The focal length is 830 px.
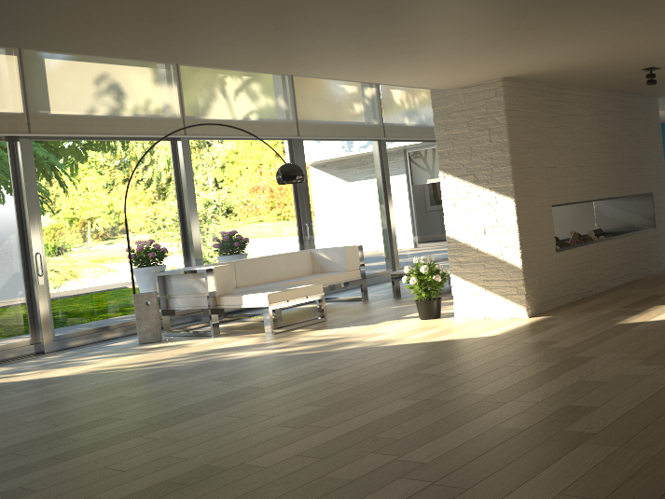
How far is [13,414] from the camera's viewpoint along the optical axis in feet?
16.8

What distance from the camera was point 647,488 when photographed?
8.57 ft

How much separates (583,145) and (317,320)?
3016 millimetres

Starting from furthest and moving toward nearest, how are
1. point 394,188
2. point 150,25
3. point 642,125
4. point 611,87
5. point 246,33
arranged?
point 394,188 > point 642,125 > point 611,87 > point 246,33 > point 150,25

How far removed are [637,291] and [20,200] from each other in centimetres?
586

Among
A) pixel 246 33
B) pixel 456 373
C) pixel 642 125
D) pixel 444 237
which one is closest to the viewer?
pixel 246 33

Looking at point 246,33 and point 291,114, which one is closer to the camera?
point 246,33

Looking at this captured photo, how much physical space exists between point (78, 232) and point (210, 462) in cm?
534

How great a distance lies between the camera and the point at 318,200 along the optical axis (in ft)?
36.1

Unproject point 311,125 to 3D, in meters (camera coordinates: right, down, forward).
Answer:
(-0.27, -1.64, 10.91)

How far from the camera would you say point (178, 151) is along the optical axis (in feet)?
30.5

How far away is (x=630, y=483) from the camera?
8.76 ft

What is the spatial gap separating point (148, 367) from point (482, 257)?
9.29 ft

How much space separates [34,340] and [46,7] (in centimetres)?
525

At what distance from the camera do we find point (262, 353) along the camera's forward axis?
21.0 feet

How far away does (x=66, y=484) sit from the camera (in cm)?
345

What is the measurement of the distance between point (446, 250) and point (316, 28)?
950cm

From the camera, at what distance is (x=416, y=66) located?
568 cm

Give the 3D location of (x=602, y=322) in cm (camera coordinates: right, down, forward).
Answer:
(198, 53, 602)

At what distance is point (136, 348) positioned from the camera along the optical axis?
25.1ft

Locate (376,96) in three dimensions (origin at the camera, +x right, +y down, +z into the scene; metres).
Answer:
(0.64, -2.24, 12.04)

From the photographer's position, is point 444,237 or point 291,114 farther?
point 444,237

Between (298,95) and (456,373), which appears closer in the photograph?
(456,373)
